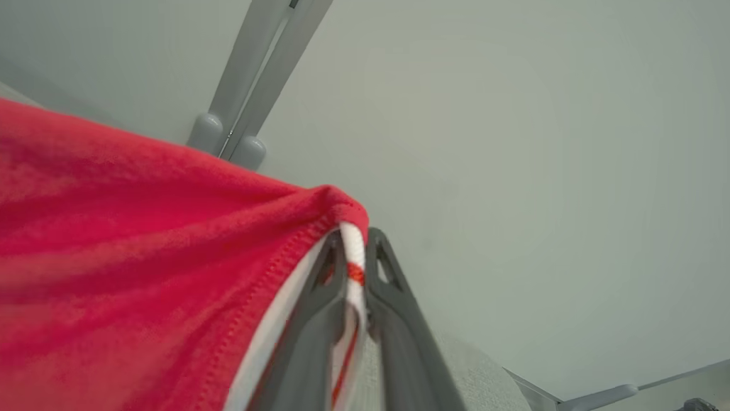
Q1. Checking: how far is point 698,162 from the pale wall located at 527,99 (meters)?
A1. around 0.246 m

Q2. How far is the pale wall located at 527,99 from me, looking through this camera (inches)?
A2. around 17.1 in

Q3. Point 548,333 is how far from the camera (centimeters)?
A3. around 71.0 cm

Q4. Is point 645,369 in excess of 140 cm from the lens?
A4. no

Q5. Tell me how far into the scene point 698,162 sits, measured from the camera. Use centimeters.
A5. around 46.1 cm

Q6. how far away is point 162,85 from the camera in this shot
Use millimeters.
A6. around 452 mm

